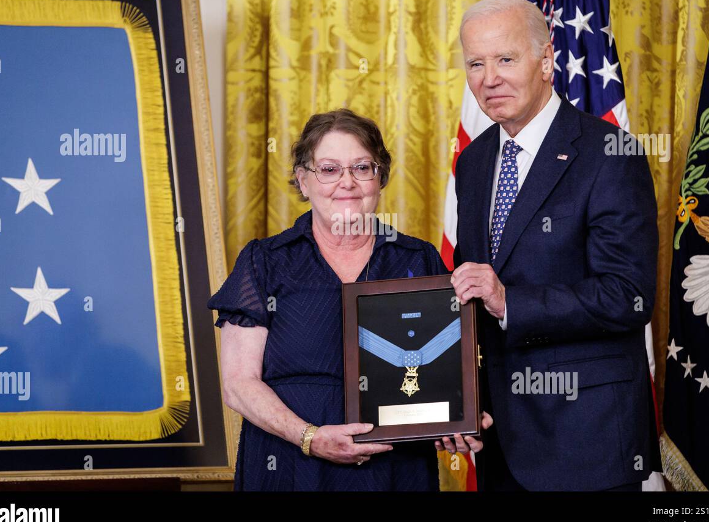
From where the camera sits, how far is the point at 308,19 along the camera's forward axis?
12.7 feet

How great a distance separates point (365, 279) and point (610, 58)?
1.85m

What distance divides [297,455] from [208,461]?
3.79ft

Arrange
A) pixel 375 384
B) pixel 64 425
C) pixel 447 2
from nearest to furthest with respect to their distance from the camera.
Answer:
pixel 375 384, pixel 64 425, pixel 447 2

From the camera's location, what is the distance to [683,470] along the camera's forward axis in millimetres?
3504

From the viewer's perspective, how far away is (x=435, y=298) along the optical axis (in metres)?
2.23

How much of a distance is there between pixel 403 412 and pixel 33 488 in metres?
1.76

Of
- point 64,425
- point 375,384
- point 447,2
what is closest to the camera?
point 375,384

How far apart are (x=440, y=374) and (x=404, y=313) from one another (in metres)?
0.18

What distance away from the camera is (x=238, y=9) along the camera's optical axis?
12.6ft

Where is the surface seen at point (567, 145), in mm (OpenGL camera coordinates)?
(575, 312, -2382)

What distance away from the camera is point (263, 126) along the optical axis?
390 centimetres

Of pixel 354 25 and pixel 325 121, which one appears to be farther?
pixel 354 25

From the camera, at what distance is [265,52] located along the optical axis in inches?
153

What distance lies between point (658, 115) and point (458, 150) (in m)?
0.97

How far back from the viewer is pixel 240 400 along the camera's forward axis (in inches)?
88.6

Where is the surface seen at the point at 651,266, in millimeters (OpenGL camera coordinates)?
(777, -14, -2308)

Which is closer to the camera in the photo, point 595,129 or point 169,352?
point 595,129

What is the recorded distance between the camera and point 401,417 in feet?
7.20

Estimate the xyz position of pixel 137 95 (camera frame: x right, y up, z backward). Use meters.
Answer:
(-0.83, 0.63, -3.41)

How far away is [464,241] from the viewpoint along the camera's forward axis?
2.58 metres

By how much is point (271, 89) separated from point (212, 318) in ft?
3.49
